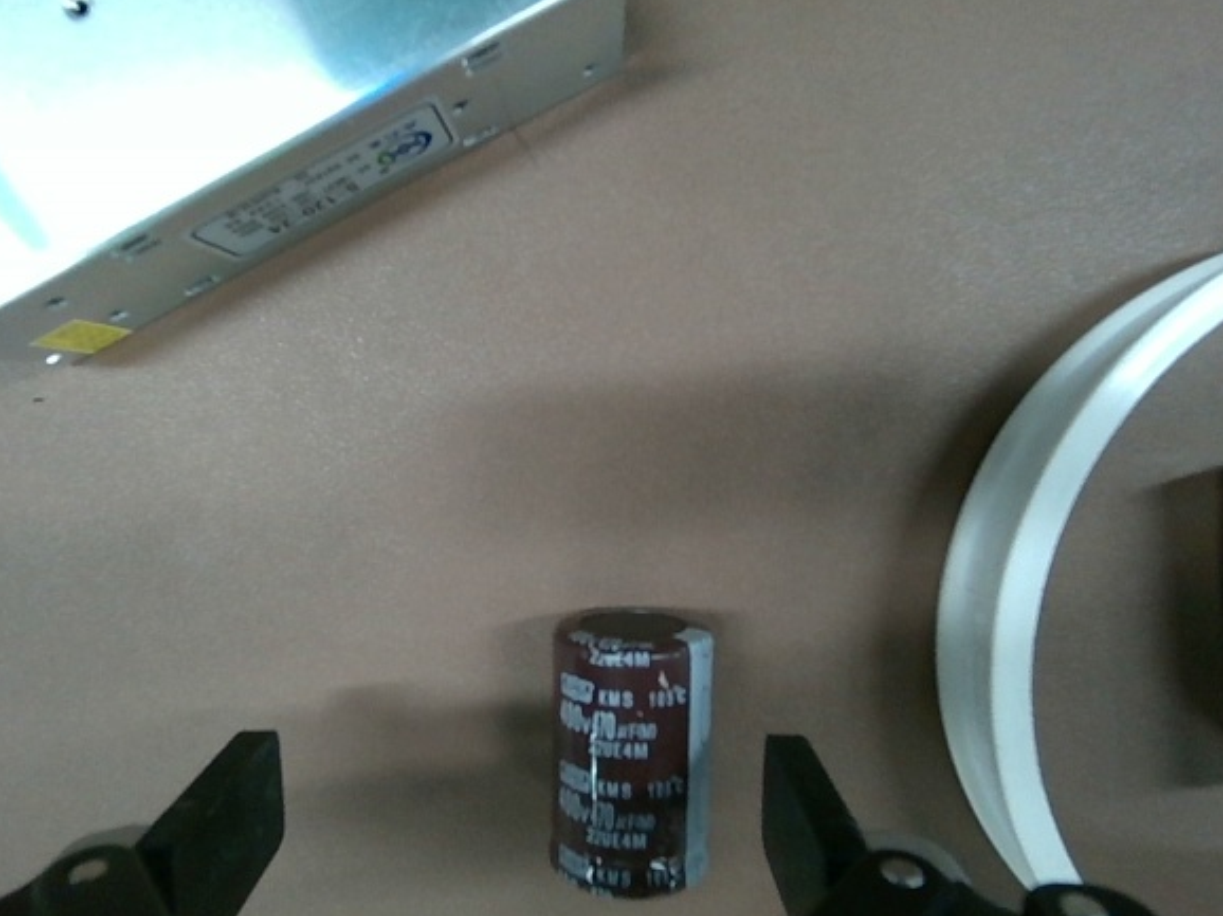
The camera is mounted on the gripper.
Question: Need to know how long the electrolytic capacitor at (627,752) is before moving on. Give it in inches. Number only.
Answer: 2.0

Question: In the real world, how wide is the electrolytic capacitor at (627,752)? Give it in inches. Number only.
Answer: 1.1

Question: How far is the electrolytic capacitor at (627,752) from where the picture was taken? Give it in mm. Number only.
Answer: 146

